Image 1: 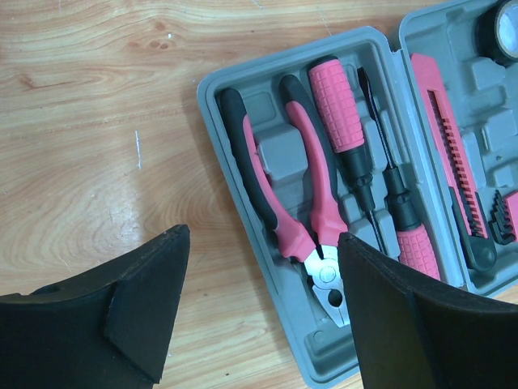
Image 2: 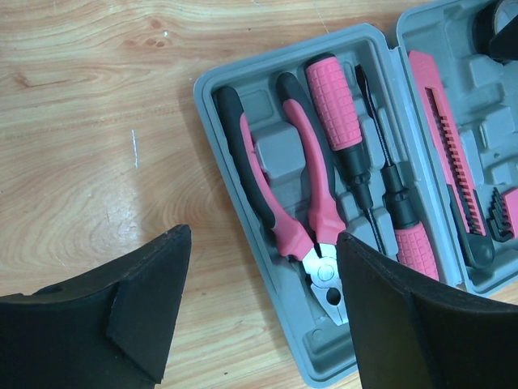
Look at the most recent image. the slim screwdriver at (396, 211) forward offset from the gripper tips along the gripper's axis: 4.6 centimeters
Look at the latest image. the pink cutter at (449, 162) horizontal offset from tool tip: 12.7 centimeters to the right
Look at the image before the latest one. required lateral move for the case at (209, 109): left
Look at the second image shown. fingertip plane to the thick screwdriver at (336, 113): 8.0 centimeters
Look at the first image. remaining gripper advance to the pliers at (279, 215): 3.4 centimeters
